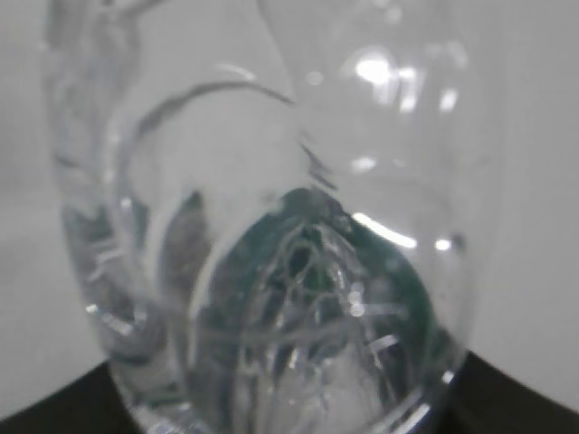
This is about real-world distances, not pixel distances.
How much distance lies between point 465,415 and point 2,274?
0.180 metres

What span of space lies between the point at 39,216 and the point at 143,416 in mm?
163

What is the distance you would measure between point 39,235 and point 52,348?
49mm

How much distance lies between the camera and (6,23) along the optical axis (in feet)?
0.639

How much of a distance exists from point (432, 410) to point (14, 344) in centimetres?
17.1

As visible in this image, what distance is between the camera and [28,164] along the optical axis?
198mm

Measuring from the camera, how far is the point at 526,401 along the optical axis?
65mm

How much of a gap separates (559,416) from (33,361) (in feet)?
0.624

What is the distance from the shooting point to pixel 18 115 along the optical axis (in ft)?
0.646

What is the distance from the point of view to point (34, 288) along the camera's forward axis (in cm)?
18.9

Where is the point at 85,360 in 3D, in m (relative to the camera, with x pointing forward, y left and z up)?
(0.208, 0.096, -0.074)

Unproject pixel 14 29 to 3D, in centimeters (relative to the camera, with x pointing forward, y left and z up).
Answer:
(19.8, 12.3, 7.6)

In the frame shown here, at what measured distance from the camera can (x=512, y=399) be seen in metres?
0.066

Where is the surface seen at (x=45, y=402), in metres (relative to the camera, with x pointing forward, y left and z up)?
(0.066, 0.036, -0.030)

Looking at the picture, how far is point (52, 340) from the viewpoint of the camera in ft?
0.631

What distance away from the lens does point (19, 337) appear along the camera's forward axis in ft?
0.586

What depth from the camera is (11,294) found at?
17.9cm
